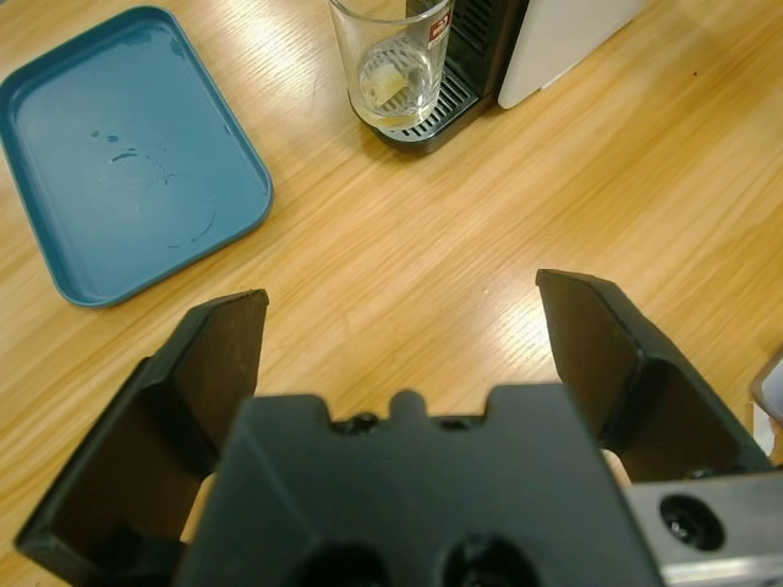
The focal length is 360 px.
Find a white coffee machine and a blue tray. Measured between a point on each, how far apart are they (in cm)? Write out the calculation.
White coffee machine: at (509, 45), depth ~ 23.5 cm
Blue tray: at (140, 176), depth ~ 28.1 cm
Gap across the image ~ 28.2 cm
Depth gap = 28.1 - 23.5 = 4.6 cm
Straight-line distance = sqrt(gap across the image**2 + depth gap**2) = sqrt(28.2**2 + 4.6**2) = 28.6 cm
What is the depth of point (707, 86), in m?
0.304
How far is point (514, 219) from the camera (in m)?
0.279
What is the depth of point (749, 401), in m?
0.252
